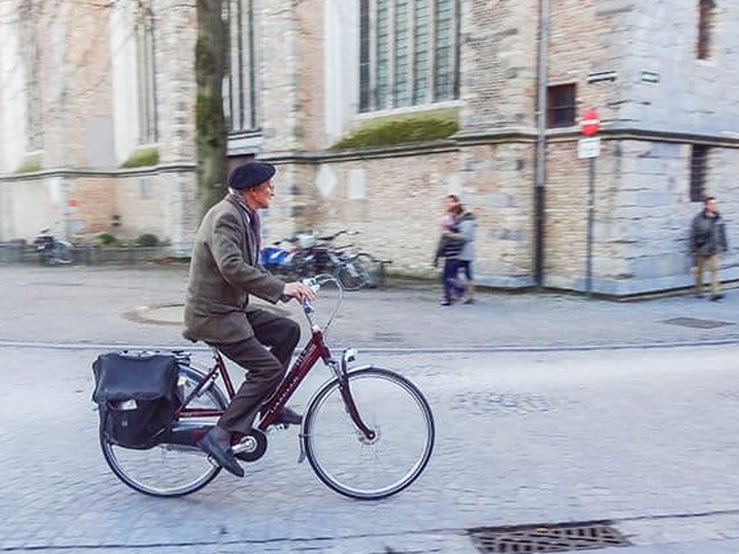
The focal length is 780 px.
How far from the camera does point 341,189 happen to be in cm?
1923

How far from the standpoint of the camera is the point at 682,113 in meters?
14.5

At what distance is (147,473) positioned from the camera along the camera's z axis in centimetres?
476

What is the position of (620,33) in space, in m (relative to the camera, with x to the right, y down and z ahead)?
(4.35, -4.22, 13.59)

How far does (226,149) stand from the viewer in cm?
1094

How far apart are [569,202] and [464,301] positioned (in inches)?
112

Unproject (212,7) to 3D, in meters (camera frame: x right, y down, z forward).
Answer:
(-2.10, -3.62, 10.71)

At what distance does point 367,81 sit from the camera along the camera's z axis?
19725 mm

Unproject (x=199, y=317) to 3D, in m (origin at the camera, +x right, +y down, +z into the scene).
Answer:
(-0.95, 0.23, 4.42)

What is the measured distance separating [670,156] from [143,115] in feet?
65.0

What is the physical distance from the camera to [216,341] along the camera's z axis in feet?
14.5

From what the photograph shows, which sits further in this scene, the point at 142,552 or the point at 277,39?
the point at 277,39

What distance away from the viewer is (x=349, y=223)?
18995mm

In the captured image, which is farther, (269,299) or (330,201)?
(330,201)

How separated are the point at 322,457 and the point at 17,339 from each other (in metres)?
6.86

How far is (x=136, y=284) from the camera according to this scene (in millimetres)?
17146

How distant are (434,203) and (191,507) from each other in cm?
1286

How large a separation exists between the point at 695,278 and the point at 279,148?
34.6 ft

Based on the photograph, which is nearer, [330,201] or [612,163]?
[612,163]

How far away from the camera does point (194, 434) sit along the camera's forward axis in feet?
15.0

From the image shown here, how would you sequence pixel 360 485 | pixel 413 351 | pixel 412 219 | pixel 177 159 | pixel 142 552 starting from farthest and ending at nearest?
pixel 177 159
pixel 412 219
pixel 413 351
pixel 360 485
pixel 142 552

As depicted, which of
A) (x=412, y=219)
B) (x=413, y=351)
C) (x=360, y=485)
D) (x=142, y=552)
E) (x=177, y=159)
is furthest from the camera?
(x=177, y=159)

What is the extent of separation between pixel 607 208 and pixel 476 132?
9.80 feet
